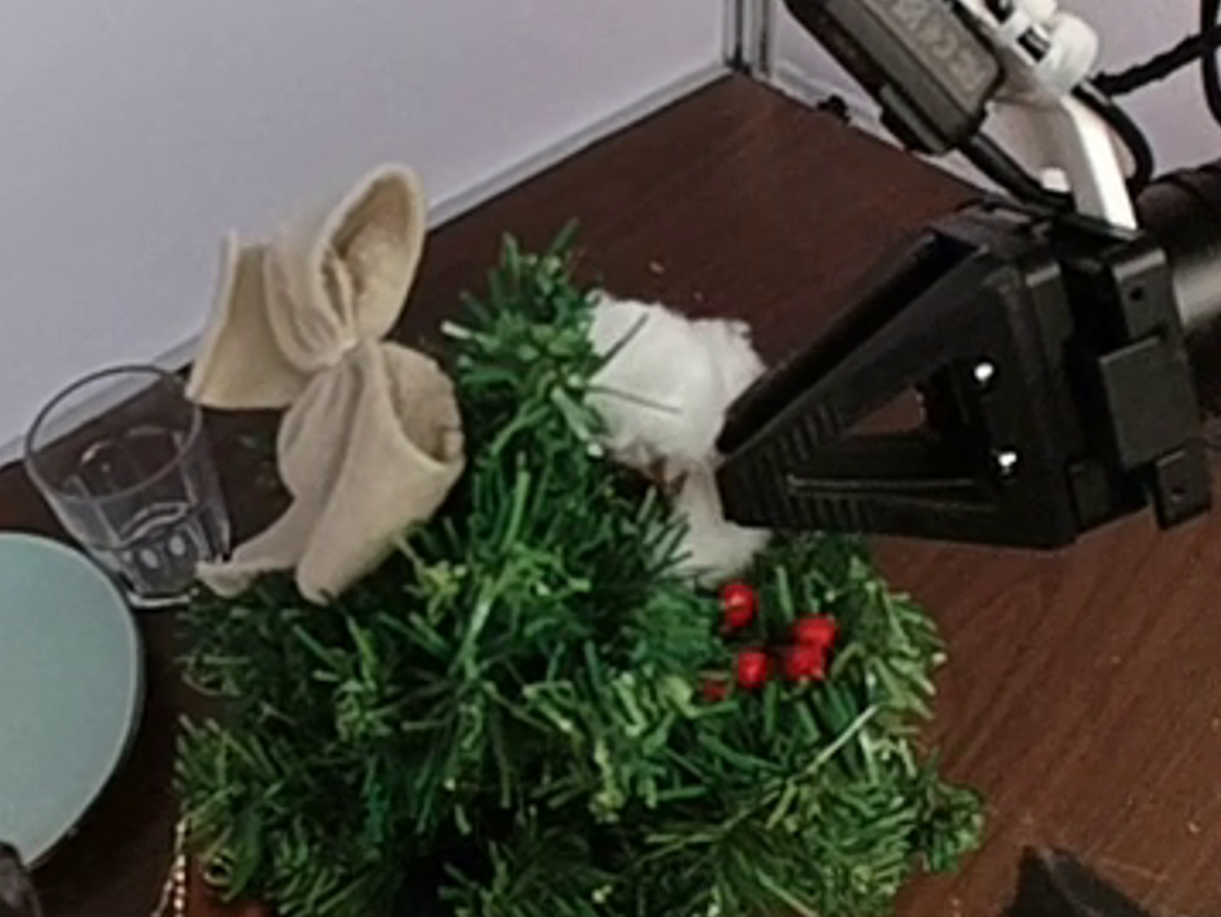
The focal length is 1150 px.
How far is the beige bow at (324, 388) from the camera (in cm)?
23.4
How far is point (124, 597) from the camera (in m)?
0.496
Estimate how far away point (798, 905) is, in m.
0.207
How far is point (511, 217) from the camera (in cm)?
73.9
